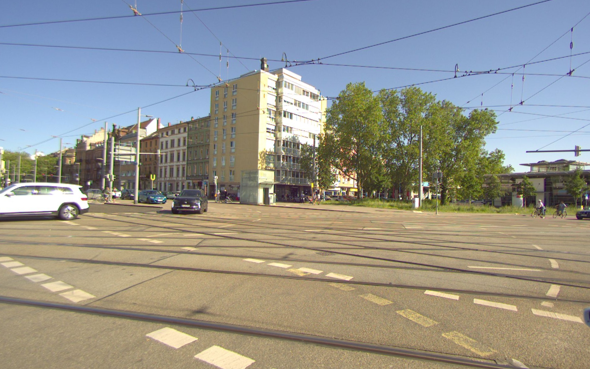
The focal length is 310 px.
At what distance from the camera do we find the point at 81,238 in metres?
8.53

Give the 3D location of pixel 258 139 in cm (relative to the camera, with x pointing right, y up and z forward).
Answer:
(-658, 786, 5601)

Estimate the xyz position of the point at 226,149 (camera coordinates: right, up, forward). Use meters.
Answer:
(-13.55, 6.64, 61.63)

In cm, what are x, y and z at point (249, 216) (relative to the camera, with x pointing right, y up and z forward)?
(-253, -172, 1729)

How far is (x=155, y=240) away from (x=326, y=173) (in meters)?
41.0

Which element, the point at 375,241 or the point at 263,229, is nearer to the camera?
the point at 375,241

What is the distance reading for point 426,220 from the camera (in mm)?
17898

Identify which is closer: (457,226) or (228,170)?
(457,226)

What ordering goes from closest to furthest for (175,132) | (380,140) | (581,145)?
(581,145)
(380,140)
(175,132)

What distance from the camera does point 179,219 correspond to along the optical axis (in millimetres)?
14566

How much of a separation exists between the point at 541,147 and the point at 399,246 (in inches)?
1127

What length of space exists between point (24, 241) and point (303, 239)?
7.17 m

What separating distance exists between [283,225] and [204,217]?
5.36 m

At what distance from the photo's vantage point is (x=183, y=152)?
7340 cm

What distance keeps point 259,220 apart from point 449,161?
4541cm

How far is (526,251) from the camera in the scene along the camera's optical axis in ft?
27.1

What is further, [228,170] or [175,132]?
[175,132]

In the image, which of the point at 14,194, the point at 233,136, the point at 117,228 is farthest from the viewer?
the point at 233,136

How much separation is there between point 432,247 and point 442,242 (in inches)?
50.9

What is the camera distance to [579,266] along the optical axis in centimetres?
663

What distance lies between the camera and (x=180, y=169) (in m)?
73.6

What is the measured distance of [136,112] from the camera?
3024cm

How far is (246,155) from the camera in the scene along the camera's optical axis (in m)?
57.6
